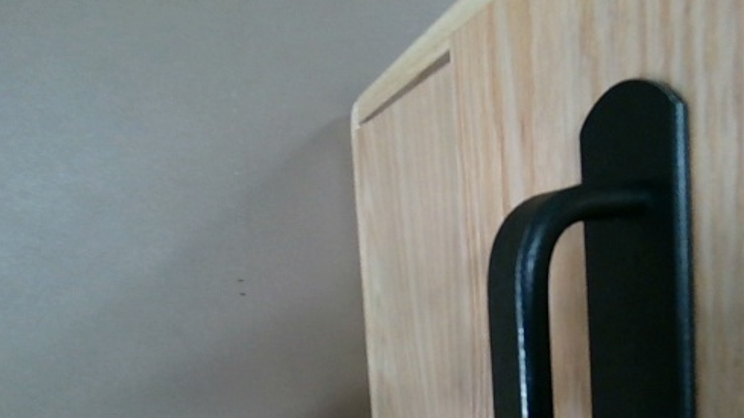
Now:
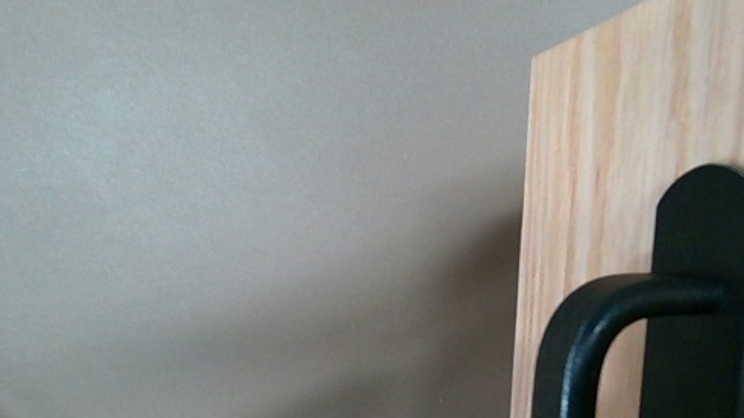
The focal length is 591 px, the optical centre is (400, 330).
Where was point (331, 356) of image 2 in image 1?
[5, 416]
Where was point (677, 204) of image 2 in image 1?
moved
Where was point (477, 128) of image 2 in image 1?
[145, 138]
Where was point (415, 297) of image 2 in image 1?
[103, 335]
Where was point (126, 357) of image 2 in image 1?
out of view
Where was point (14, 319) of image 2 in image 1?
out of view
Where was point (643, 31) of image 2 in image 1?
moved
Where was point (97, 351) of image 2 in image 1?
out of view
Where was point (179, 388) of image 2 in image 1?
out of view
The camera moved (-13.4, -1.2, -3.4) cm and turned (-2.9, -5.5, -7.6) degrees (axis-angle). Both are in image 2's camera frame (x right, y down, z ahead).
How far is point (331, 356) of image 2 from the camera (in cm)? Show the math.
In image 1: (5, 416)
Lens distortion: small
With the camera's turn undone = (5, 416) rotated by (2.9, 5.5, 7.6) degrees = (78, 336)
Shift in x = 78 - 331 = -253 px
Pixels from centre = 78 - 400 = -322 px
Depth = (focal length · move right - pixels from centre · move ahead) / shift = (591 · (-13.4) - (-322) · (-3.4)) / (-253) = (-7919.4 - 1094.8) / (-253) = -9014.2 / (-253) = 35.6 cm
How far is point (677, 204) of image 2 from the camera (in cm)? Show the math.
In image 1: it moved, so can't triangulate
Estimated depth ≈ 12.1 cm
